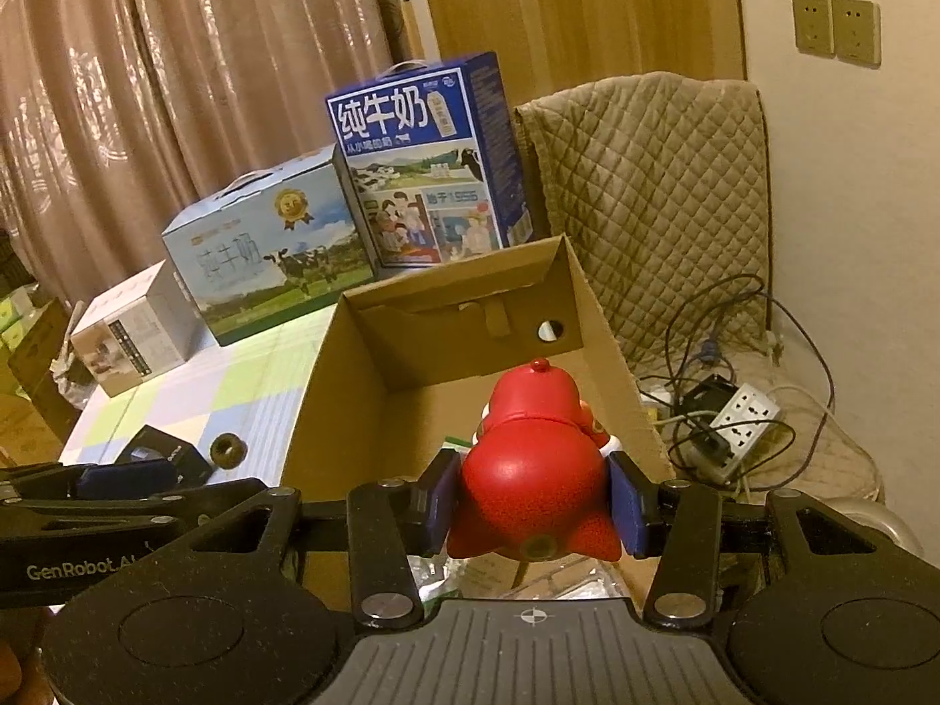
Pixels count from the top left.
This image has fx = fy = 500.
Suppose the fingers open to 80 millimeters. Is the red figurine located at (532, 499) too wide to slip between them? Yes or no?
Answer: No
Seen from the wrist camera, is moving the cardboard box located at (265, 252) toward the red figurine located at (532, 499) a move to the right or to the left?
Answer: right
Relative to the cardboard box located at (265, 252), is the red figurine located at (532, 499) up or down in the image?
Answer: down
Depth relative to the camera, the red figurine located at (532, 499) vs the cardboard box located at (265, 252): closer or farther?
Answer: closer
